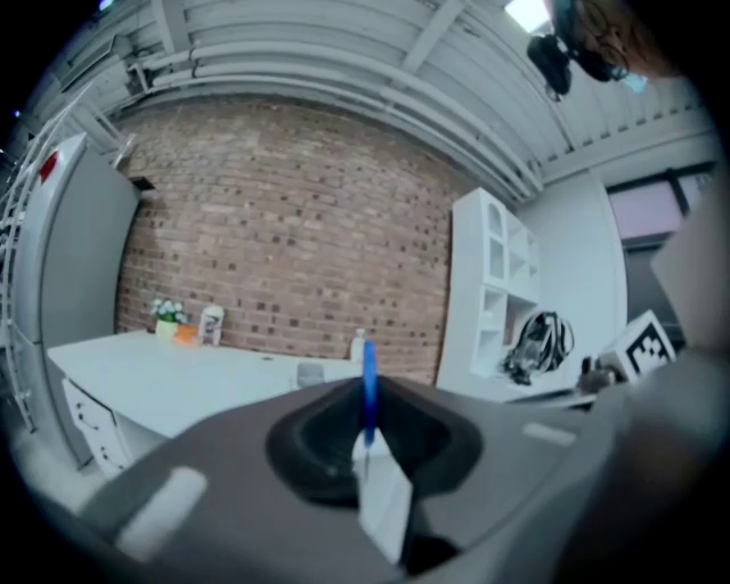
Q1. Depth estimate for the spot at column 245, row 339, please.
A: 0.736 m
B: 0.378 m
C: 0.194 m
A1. A

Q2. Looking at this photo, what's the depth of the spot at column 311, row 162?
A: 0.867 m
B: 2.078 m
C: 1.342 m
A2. A

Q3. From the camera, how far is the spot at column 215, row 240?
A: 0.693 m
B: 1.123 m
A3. A

